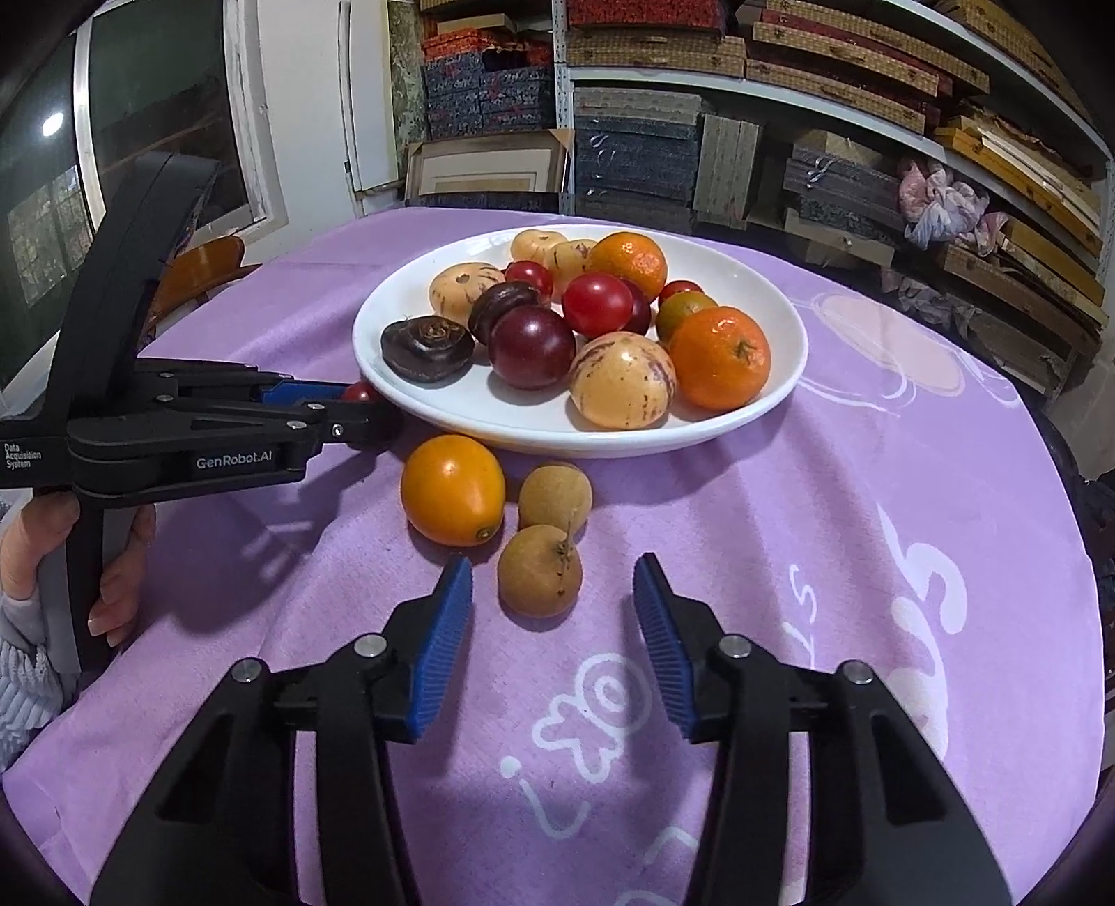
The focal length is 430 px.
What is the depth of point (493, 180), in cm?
120.0
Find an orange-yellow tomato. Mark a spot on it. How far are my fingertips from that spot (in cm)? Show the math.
Where the fingertips would meet: at (554, 577), depth ≈ 12.9 cm
Orange-yellow tomato: at (454, 490), depth ≈ 13.7 cm
Forward = object depth - fingertip depth = 13.7 - 12.9 = 0.8 cm
Right of the fingertips ≈ -3.3 cm
Down from the fingertips ≈ -2.6 cm
Distance = √(forward² + right² + down²) = √(0.8² + (-3.3)² + (-2.6)²) = 4.3 cm
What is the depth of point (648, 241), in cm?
22.1
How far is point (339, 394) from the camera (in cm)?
19.0
